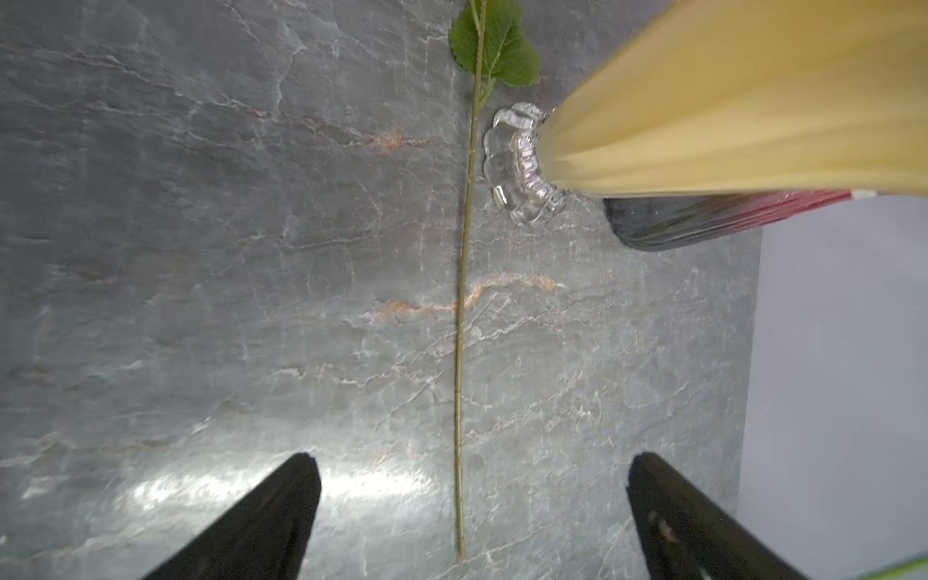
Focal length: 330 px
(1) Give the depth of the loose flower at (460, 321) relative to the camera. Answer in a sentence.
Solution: The distance from the camera to the loose flower at (460, 321) is 232 mm.
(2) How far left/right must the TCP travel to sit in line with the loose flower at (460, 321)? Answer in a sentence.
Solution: The left-right offset of the loose flower at (460, 321) with respect to the end effector is 5 mm to the left.
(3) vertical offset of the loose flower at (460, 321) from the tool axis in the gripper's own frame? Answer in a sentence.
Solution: In the tool frame, the vertical correction needed to align with the loose flower at (460, 321) is 38 mm down.
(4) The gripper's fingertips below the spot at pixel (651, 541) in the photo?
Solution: No.
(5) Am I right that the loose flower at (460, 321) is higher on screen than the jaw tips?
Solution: Yes.
